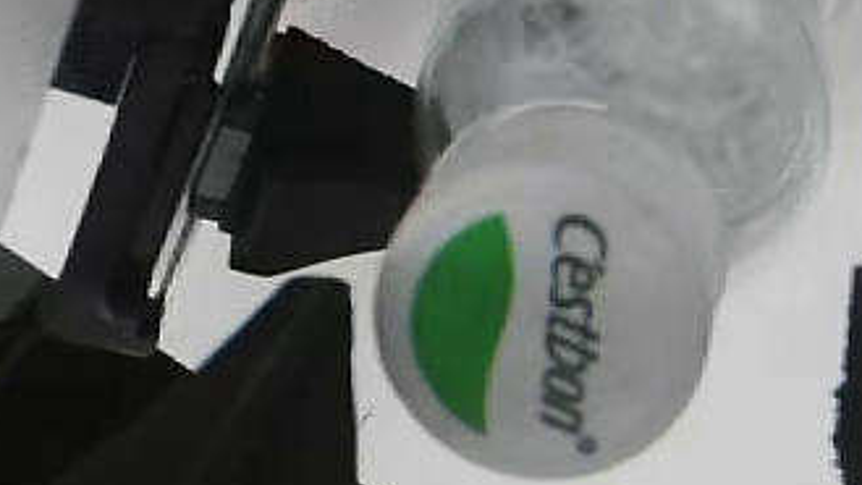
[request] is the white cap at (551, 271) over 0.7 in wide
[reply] yes
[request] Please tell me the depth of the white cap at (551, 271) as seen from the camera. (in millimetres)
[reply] 113 mm
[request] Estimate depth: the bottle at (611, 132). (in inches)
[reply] 5.0 in
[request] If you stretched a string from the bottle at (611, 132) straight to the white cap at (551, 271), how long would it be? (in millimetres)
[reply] 18 mm
